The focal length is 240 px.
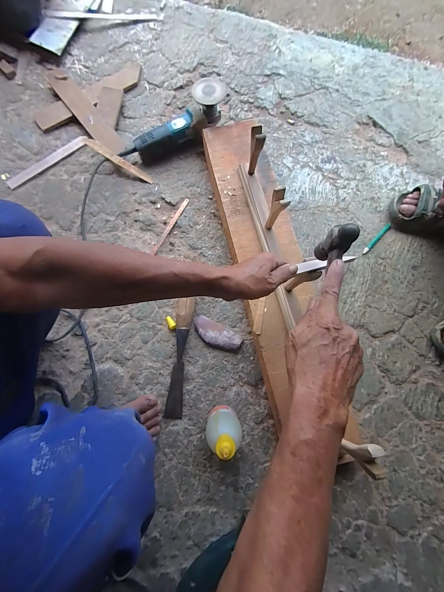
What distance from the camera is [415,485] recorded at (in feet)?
1.65

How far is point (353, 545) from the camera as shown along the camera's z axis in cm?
47.5

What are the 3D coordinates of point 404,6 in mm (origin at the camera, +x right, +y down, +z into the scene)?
(815, -1294, 1071)

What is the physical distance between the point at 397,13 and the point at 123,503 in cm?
183.4

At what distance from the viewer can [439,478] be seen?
1.666ft

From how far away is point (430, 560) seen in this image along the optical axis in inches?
18.41

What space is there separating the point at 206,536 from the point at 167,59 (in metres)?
1.29

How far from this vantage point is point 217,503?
1.587ft

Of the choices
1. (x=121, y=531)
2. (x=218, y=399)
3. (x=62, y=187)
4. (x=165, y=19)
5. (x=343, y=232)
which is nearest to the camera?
(x=121, y=531)

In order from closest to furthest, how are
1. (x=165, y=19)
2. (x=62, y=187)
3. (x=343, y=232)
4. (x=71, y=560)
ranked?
(x=71, y=560), (x=343, y=232), (x=62, y=187), (x=165, y=19)

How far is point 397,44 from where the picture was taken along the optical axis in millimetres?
986

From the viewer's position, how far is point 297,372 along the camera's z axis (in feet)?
0.84

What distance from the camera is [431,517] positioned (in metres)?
0.49

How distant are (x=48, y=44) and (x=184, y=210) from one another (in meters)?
0.66

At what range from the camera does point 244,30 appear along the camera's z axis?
2.656ft

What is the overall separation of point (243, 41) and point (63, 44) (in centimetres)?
56.8

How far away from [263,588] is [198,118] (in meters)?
0.85

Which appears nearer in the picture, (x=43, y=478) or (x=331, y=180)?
(x=43, y=478)

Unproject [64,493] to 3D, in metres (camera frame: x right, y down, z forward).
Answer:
(-0.094, 0.118, 0.144)

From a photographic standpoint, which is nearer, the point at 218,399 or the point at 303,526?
the point at 303,526

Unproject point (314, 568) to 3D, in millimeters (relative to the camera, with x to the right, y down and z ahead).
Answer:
(73, 213, 188)

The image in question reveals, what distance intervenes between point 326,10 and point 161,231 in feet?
4.20

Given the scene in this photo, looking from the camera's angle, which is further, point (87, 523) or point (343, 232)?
point (343, 232)
